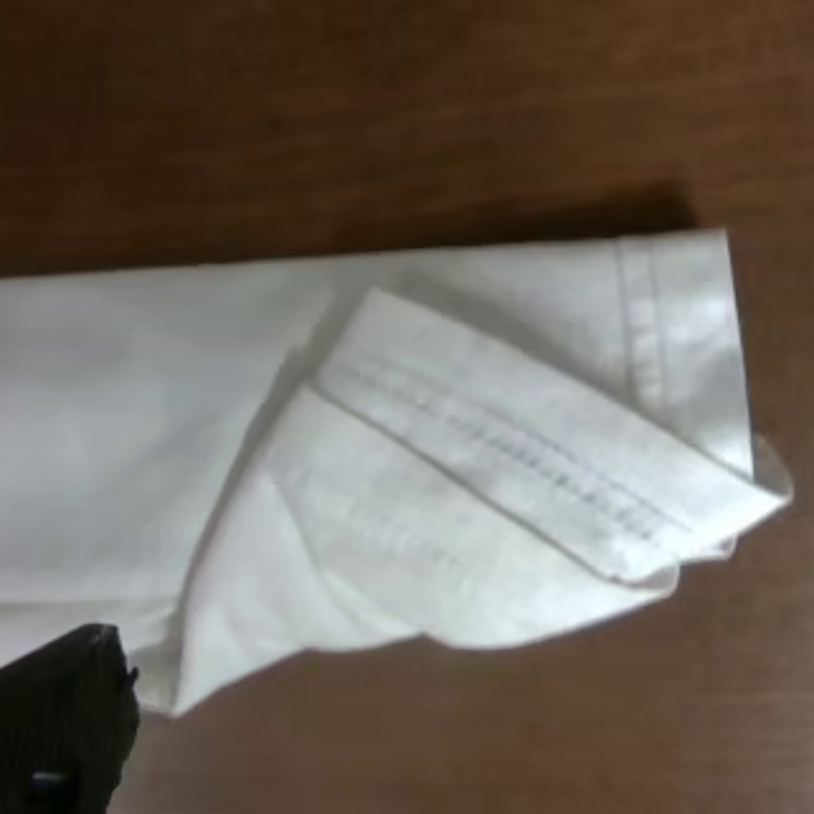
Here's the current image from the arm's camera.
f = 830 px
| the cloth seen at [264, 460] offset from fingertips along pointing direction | 6.7cm |
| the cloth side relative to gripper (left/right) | Left |
